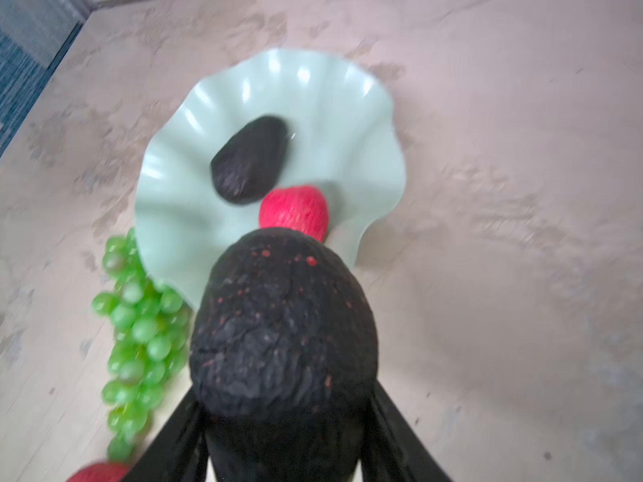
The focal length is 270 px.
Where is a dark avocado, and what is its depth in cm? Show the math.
Position in the image: (247, 163)
Edge pixels: (219, 194), (287, 127)
Size in pixels = √((287 - 219)² + (194 - 127)²) = 95 px
Real size ≈ 9.3 cm
Distance from the camera = focal length × real size / size in pixels = 270 × 9.3 / 95 = 26.4 cm
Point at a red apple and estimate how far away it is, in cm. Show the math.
Position in the image: (293, 208)
Edge pixels: (262, 201), (329, 216)
Size in pixels = √((329 - 262)² + (216 - 201)²) = 69 px
Real size ≈ 5.6 cm
Distance from the camera = focal length × real size / size in pixels = 270 × 5.6 / 69 = 21.9 cm
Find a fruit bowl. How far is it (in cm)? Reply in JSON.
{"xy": [330, 99], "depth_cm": 24.2}
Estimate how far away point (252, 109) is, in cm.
28.1
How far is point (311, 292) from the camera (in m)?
0.07
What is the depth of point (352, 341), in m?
0.07
